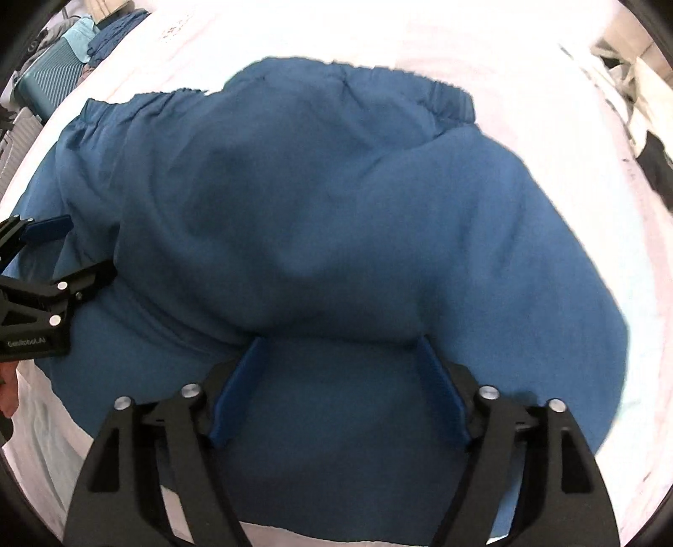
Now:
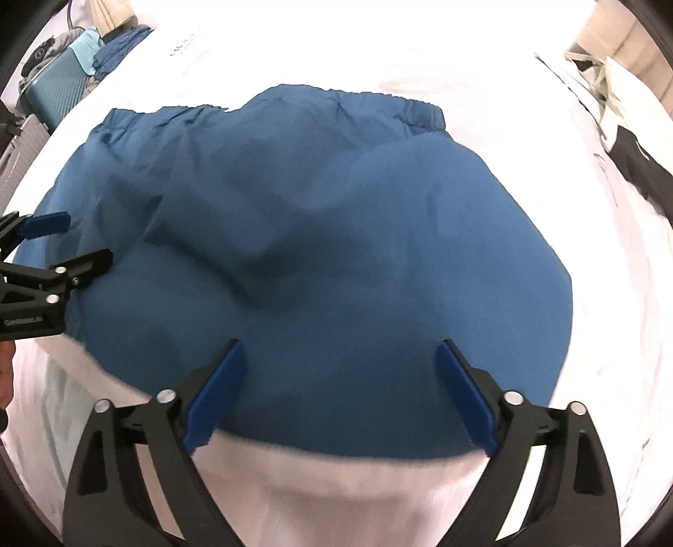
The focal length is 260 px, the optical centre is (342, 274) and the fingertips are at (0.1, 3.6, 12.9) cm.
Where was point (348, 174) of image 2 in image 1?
[359, 181]
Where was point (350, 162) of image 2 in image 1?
[361, 166]
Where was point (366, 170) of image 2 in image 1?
[384, 173]
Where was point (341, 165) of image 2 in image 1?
[348, 172]
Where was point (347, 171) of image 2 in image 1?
[357, 178]
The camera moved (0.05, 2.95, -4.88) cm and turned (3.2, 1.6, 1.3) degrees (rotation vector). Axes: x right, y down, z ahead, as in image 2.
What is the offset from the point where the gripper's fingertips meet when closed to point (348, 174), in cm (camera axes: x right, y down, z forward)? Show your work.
Match in image 1: (359, 181)
Lens distortion: too large to triangulate
Depth by eye ≈ 13.5 cm
Right of the camera ≈ 0.3 cm
Down from the camera ≈ -5.5 cm
From the fingertips = (right, down, depth) − fingertips = (0.3, -5.5, 13.5) − (0.1, 3.6, 12.9) = (0.2, -9.1, 0.6) cm
Would closing now pinch that exact spot? no
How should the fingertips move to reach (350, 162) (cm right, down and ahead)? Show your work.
Match in image 1: (361, 166)
Lens distortion: too large to triangulate
Depth by eye ≈ 14.0 cm
Right of the camera ≈ 0.4 cm
Down from the camera ≈ -6.5 cm
From the fingertips = (right, down, depth) − fingertips = (0.4, -6.5, 14.0) − (0.1, 3.6, 12.9) = (0.3, -10.1, 1.1) cm
Would closing now pinch that exact spot? no
